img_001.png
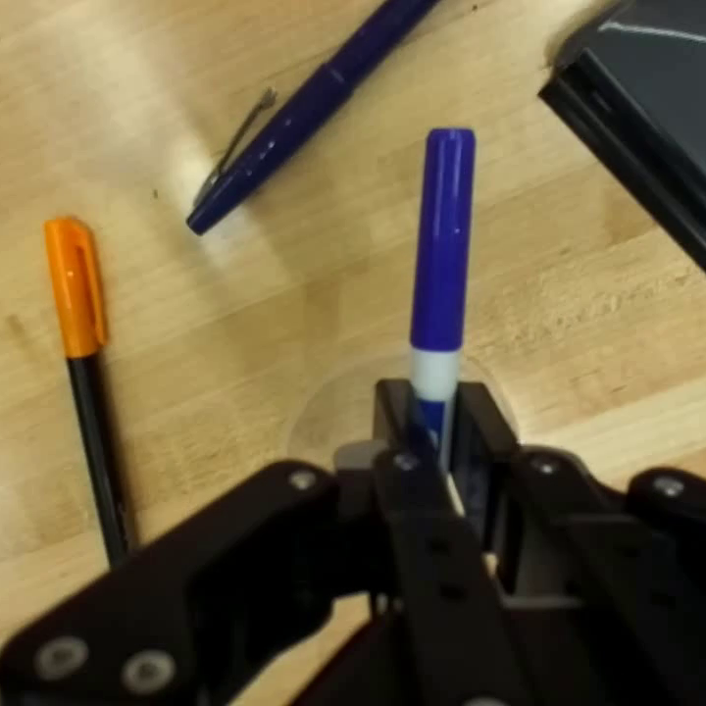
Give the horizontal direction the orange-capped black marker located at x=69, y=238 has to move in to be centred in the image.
Right
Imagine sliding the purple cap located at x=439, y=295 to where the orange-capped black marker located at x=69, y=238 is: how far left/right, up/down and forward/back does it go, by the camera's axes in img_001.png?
Left: 0.098 metres, up: 0.021 metres, forward: 0.053 metres
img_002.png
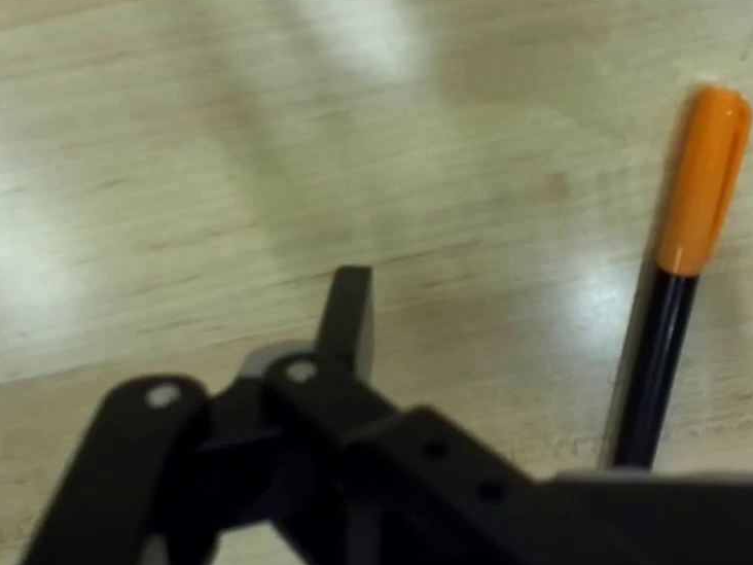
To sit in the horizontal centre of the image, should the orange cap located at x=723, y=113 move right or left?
Left
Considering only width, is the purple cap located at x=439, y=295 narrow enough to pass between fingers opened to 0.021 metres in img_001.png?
Yep
